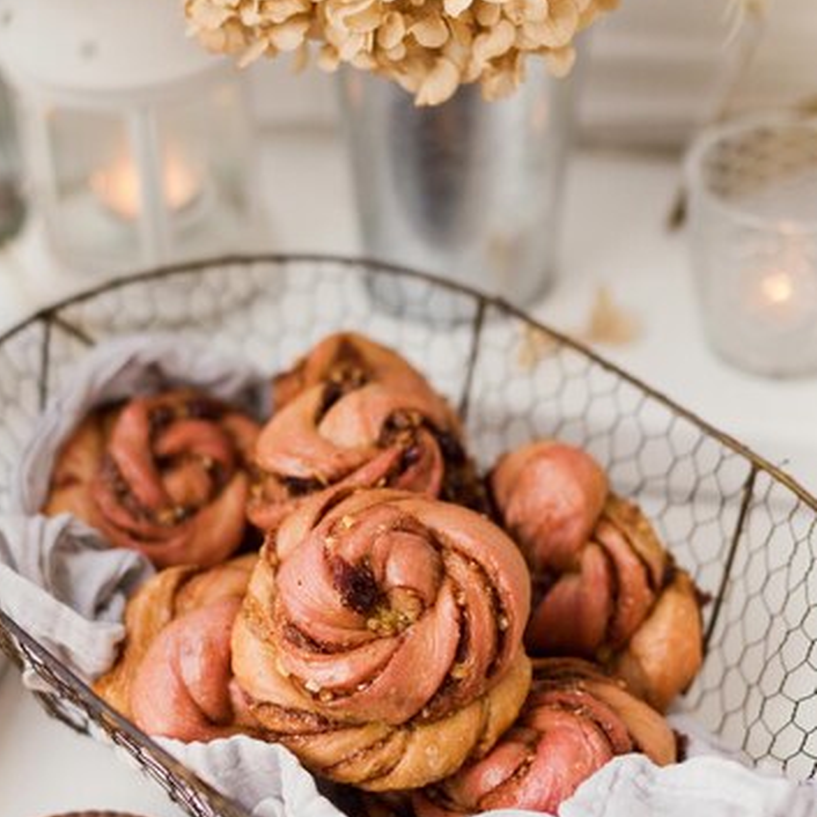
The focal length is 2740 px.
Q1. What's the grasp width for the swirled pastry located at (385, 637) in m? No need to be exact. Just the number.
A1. 0.09

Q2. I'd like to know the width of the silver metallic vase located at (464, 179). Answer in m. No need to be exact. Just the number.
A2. 0.10

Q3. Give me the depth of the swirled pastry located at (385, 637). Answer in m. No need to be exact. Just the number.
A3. 0.87

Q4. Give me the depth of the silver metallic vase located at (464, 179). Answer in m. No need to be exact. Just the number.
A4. 1.14

